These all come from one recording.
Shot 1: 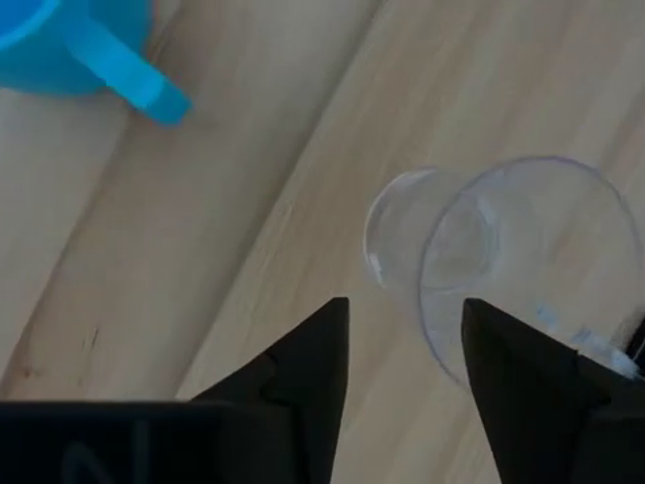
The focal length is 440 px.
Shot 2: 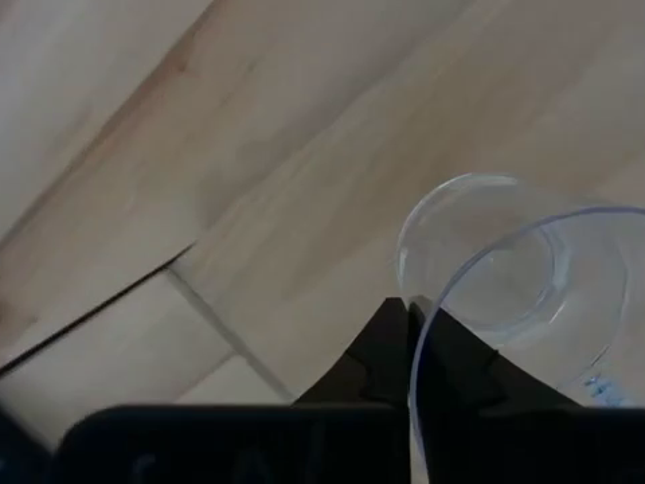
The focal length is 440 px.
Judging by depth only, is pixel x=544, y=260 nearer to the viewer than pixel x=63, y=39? yes
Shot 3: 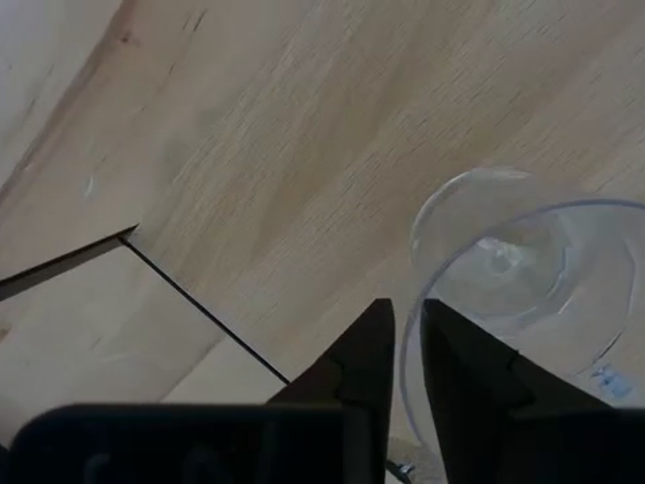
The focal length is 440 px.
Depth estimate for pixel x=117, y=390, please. 27.6 centimetres from the camera.
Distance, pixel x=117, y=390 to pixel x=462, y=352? ~26.2 centimetres
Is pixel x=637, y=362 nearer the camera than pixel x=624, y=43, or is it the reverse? Pixel x=624, y=43, it seems.
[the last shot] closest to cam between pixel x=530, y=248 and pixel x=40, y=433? Going with pixel x=40, y=433.
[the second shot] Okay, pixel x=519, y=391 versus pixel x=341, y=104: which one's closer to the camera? The nearer one is pixel x=519, y=391.
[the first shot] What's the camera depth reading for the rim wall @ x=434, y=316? It's roughly 21.1 centimetres from the lens.
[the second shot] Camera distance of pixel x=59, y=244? Maybe 26.7 centimetres.
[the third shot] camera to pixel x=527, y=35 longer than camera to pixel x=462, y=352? yes
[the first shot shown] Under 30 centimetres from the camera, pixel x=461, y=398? yes
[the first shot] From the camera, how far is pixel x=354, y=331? Depth: 20.8 centimetres.
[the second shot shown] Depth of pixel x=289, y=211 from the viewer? Roughly 18.1 centimetres from the viewpoint.
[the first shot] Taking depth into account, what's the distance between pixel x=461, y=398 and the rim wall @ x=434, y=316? approx 5.2 centimetres
